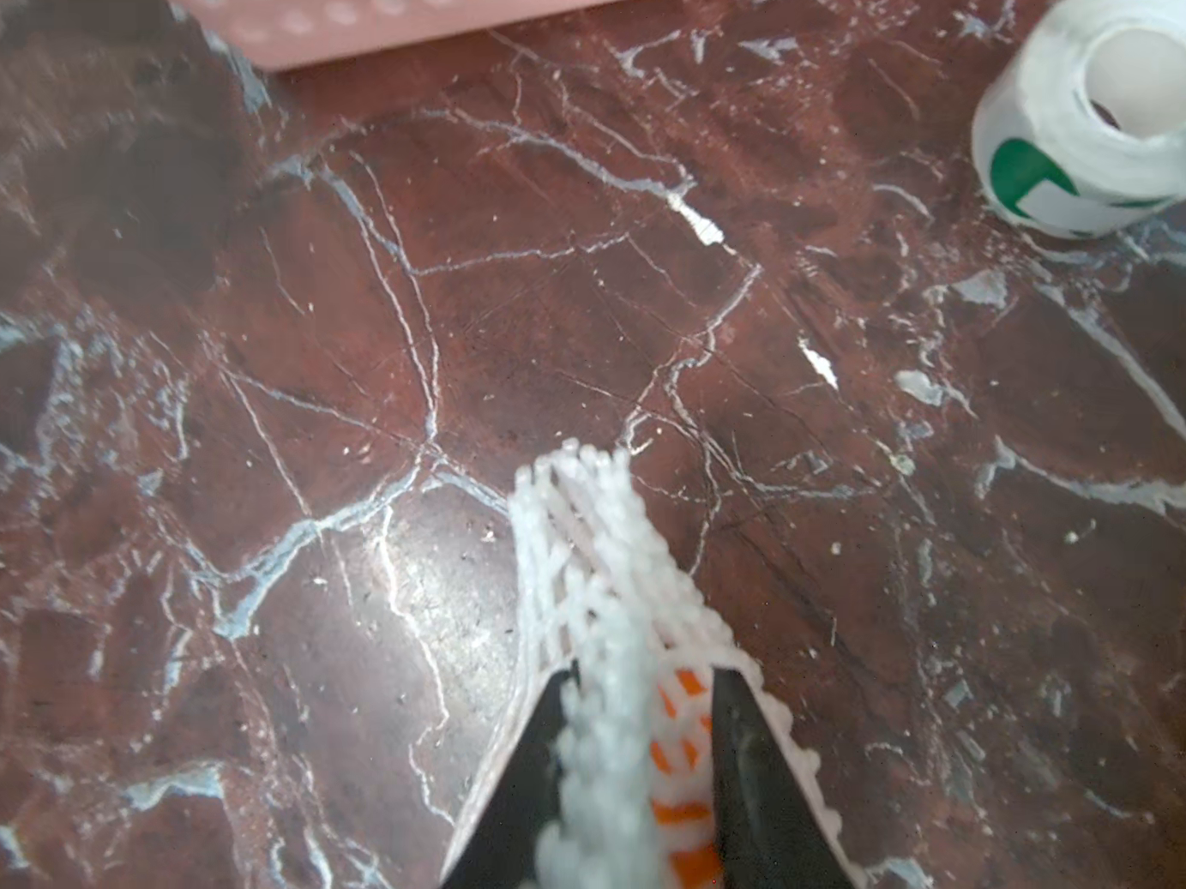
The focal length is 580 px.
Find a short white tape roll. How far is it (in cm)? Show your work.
Location: (1123, 110)
Opposite edges: (1063, 0), (1164, 207)
Size in pixels = sqrt((1164 - 1063)^2 + (207 - 0)^2) = 230 px
Real size: about 5.4 cm
Depth = focal length * real size / size in pixels = 580 * 5.4 / 230 = 13.6 cm
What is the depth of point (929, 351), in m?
0.162
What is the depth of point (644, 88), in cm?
18.2
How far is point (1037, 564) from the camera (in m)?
0.152
